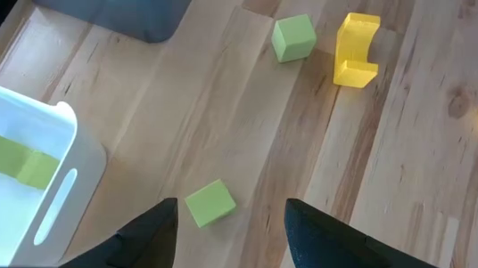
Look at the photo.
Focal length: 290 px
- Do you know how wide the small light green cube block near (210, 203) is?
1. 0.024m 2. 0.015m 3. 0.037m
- 3
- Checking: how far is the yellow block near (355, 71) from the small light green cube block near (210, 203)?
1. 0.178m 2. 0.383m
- 1
